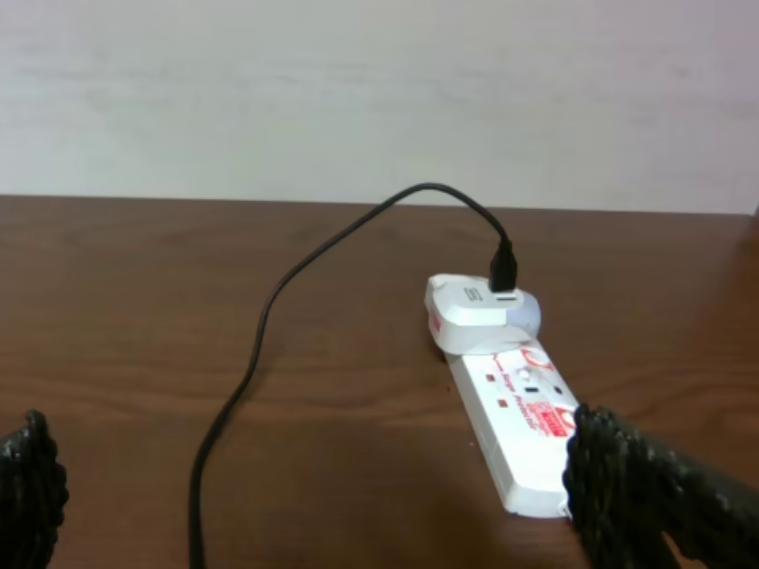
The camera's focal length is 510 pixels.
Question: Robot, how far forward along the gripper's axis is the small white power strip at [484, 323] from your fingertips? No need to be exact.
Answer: 22 cm in the pointing direction.

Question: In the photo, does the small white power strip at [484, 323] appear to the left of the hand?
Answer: No.

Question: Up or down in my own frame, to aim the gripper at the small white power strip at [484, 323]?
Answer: Go down.

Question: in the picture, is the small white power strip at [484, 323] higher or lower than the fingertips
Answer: The small white power strip at [484, 323] is higher in the picture.

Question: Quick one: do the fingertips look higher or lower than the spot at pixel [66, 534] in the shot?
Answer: In the shot, the fingertips appear higher than the spot at pixel [66, 534].

